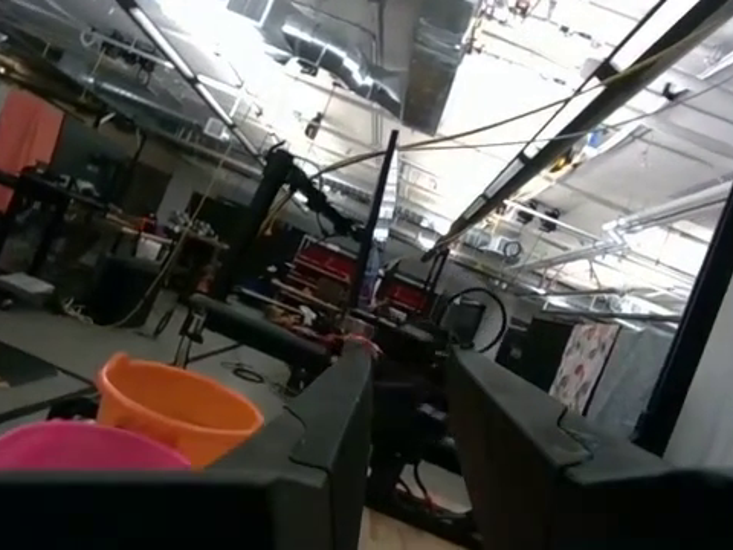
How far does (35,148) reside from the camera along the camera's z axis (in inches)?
204.00

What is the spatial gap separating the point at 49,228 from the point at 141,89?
213.3cm

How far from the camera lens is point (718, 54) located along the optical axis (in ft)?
8.763

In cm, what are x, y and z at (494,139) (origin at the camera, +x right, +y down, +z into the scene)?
(107.2, -113.6, 416.4)

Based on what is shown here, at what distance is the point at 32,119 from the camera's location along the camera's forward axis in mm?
5200

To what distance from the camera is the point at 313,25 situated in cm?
361.3

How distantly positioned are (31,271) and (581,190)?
16.059 ft

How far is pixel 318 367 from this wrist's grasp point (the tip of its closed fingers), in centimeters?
101.0

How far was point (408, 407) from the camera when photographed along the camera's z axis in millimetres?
601

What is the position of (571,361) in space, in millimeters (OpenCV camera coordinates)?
(2122, 893, 5090)

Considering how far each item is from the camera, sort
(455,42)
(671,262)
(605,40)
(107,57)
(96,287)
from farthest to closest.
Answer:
(107,57), (671,262), (96,287), (455,42), (605,40)

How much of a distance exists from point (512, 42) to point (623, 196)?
2042 mm

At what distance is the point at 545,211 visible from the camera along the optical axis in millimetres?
4905

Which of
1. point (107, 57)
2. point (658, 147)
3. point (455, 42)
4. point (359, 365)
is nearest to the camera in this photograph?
point (359, 365)

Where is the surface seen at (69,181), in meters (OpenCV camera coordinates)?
(-2.240, -0.708, 3.706)

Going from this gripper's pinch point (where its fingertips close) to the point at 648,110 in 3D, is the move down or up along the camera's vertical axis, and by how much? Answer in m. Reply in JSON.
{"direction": "up", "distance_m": 1.112}

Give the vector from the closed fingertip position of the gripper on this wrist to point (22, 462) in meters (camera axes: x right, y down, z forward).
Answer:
(-0.253, 0.112, 0.235)

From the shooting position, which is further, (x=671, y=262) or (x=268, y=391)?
(x=671, y=262)

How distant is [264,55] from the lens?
4373 mm

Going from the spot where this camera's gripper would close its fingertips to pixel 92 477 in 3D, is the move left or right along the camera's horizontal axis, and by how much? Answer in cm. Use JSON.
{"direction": "left", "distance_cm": 3.0}

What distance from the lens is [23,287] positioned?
12.159 feet

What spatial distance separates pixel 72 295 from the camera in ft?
13.256

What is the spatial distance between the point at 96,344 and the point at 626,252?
471.5cm

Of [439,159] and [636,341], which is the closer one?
[636,341]

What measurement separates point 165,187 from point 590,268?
452.6 cm

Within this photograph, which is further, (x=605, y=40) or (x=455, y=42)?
(x=455, y=42)

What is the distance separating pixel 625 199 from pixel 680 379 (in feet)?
14.130
